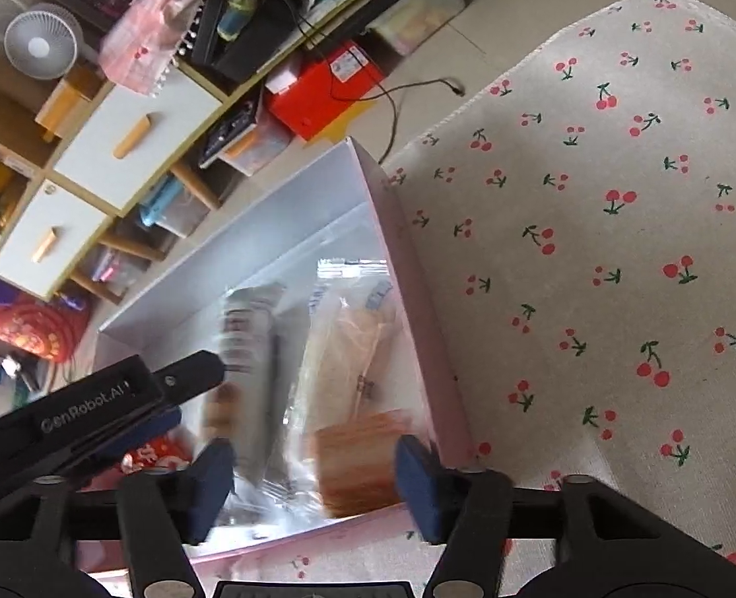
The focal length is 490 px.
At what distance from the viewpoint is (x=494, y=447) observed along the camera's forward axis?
184mm

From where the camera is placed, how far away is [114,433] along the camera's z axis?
0.144 meters

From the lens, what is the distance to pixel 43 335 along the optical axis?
1.283 meters

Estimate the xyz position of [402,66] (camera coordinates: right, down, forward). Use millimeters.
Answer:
(80, -474, 931)

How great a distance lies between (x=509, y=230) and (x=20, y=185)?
1.253m

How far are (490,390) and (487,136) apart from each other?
0.473ft

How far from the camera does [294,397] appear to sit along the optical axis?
23.0 centimetres

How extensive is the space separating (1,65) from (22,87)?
0.262 ft

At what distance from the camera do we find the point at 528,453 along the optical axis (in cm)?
17.5

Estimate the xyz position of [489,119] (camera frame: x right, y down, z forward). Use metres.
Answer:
(0.071, -0.103, 0.266)

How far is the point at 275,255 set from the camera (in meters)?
0.315

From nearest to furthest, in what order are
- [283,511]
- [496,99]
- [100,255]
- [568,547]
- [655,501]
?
[568,547] → [655,501] → [283,511] → [496,99] → [100,255]

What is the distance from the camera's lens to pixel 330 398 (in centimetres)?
21.9

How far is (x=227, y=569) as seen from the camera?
22.1 centimetres

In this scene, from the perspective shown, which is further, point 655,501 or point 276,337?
point 276,337

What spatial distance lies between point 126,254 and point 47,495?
49.63 inches

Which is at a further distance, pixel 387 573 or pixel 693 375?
pixel 387 573

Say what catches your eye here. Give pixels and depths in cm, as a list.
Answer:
- biscuit pack (248, 350): 26.0 cm
